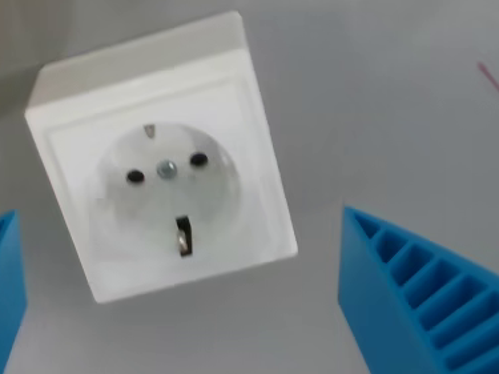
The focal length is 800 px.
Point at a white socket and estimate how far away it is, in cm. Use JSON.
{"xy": [149, 127], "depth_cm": 21.4}
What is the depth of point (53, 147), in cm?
21.5
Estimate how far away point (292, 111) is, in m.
0.26
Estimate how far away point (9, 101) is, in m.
0.26
